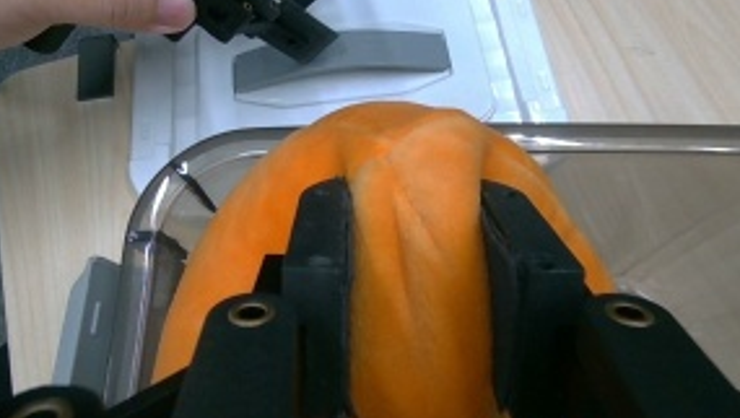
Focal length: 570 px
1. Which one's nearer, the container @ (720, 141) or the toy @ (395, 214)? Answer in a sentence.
For the container @ (720, 141) versus the toy @ (395, 214), closer to the camera is the toy.
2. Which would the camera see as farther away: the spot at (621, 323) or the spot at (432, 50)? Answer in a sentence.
Between the spot at (621, 323) and the spot at (432, 50), the more distant from the lens is the spot at (432, 50).
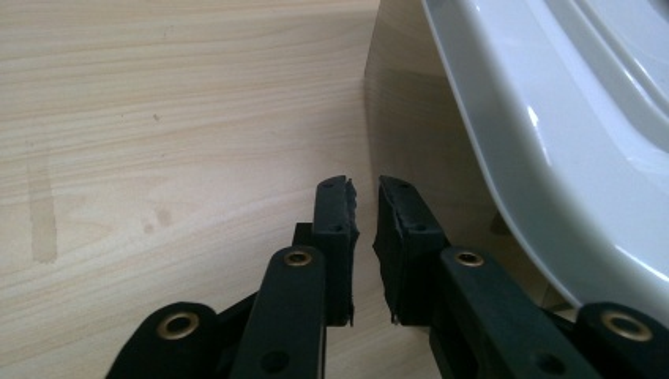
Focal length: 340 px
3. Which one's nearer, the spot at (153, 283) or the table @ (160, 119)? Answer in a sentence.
For the spot at (153, 283) versus the table @ (160, 119), closer to the camera is the spot at (153, 283).
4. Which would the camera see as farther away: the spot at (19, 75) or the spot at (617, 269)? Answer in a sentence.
Between the spot at (19, 75) and the spot at (617, 269), the more distant from the lens is the spot at (19, 75).
